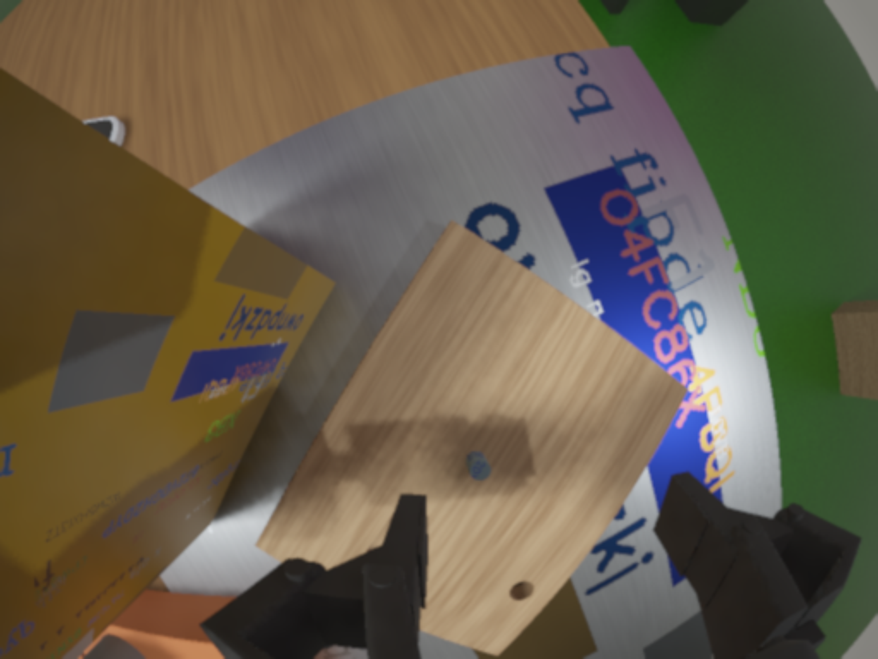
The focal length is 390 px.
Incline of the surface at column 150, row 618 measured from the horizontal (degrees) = 90
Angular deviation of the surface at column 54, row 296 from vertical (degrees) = 0
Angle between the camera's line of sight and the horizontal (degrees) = 86
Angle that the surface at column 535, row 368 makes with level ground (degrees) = 0
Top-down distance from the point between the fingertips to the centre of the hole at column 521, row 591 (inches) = 2
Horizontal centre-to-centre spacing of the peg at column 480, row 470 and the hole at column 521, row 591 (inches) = 2
